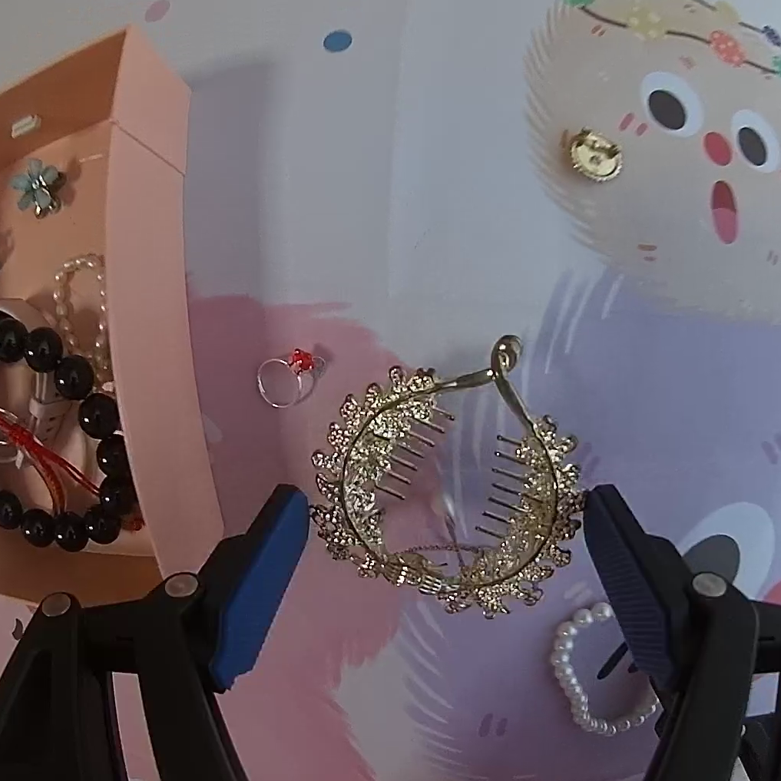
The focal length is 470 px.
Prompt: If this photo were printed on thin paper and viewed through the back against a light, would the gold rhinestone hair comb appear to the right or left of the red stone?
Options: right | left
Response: left

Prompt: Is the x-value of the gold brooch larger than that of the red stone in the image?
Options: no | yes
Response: yes

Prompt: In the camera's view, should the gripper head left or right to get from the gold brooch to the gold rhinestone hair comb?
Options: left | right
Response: left

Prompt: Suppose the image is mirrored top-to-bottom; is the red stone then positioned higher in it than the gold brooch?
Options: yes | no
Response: yes

